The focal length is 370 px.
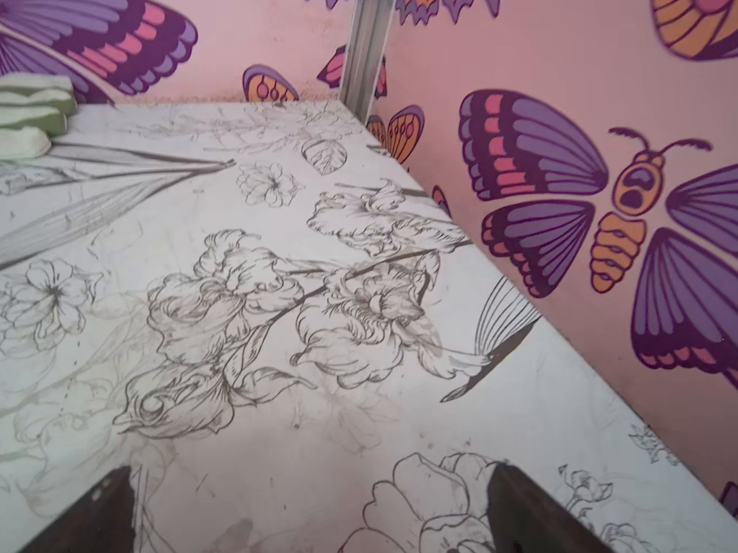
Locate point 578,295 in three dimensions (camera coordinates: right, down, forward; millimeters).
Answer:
(156, 14, 311)

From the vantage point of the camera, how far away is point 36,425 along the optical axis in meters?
0.139

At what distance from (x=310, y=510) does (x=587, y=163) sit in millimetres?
278

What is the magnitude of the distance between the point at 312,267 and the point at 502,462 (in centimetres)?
14.8

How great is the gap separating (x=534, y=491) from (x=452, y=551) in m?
0.090

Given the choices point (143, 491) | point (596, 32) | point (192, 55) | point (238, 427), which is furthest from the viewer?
point (192, 55)

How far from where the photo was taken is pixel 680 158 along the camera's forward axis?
0.246 metres

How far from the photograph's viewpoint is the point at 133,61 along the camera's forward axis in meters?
0.356

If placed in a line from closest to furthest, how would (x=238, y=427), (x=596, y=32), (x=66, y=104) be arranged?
(x=238, y=427), (x=596, y=32), (x=66, y=104)

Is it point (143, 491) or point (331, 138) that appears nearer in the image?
point (143, 491)

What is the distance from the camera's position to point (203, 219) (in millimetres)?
253

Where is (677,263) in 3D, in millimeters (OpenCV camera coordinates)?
(183, -7, 256)

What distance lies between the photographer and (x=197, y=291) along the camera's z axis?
209 mm

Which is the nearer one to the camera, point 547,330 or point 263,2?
point 547,330

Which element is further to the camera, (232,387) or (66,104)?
(66,104)

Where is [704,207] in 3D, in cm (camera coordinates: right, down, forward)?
(18.6, -3.6, 24.1)

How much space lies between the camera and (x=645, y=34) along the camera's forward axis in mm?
249

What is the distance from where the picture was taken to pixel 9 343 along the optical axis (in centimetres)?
15.7

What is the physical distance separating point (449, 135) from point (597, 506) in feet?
1.022

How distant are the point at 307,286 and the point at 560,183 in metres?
0.209

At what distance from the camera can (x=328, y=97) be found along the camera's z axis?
49.2cm

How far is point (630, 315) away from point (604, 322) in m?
0.019

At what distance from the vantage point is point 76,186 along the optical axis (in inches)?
9.57
